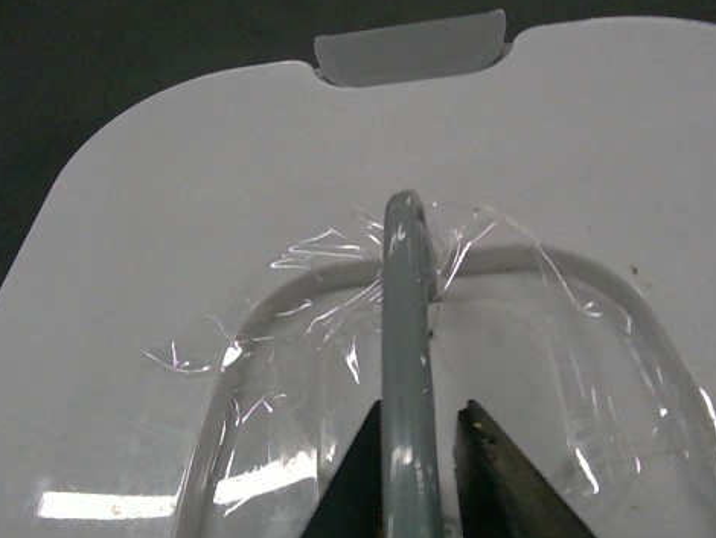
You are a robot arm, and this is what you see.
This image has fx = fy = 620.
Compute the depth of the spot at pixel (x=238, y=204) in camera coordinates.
About 0.168m
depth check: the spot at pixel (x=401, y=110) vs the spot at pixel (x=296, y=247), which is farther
The spot at pixel (x=401, y=110)
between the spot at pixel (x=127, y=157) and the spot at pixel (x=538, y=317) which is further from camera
The spot at pixel (x=127, y=157)
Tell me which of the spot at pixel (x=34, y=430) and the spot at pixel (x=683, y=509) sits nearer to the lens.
The spot at pixel (x=683, y=509)
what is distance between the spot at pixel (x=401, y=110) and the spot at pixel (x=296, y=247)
About 0.057m
